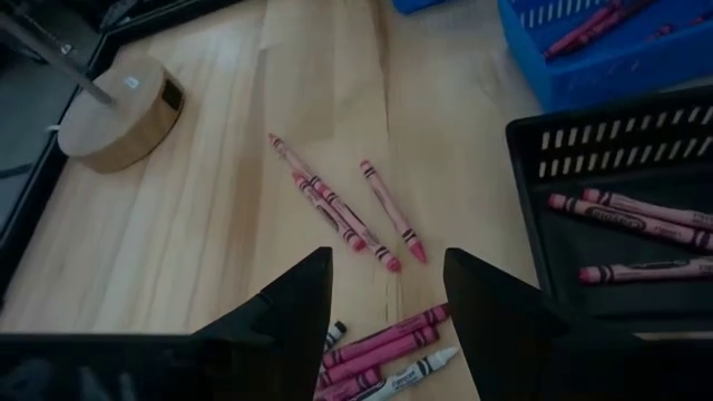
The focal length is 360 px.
Query: Considering the pinkish-red crayon at 425,335 and the black tray at 660,123, which is farther from the gripper's fingertip position?
Result: The black tray.
Query: If the pinkish-red crayon at 425,335 stays put, which way does the maroon crayon at 696,267 go to reach it, right or left?
Result: Left.
Query: Would the fingertips stop short of being level with the maroon crayon at 696,267 if the gripper moved 1 inch the way it points? Answer yes or no.
Result: Yes.
